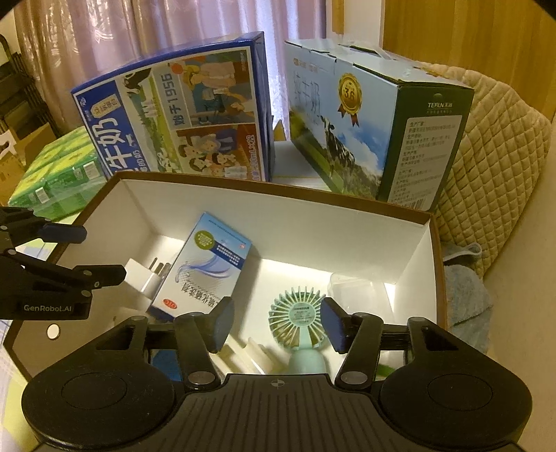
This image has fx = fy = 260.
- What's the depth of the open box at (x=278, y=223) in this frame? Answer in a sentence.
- The camera is 9.9 inches from the open box at (x=278, y=223).
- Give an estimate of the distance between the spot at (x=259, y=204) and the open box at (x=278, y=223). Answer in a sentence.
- It's about 1.1 inches.
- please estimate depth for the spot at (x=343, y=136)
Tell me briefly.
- Roughly 11.3 inches.
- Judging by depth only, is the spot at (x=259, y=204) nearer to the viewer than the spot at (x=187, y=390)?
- no
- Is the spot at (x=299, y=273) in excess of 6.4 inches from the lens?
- yes
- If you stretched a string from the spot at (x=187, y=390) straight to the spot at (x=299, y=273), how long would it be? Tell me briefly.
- Just about 9.7 inches.
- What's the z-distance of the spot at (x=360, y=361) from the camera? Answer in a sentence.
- It's roughly 2.5 inches from the lens.
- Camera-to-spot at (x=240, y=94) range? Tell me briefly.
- 10.4 inches from the camera.
